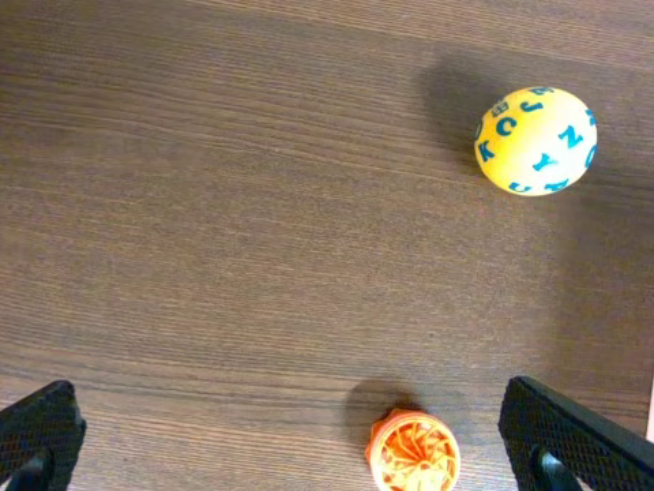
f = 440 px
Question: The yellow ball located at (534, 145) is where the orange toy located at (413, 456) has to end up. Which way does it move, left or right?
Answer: right

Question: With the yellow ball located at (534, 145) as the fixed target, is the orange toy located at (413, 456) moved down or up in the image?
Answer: up

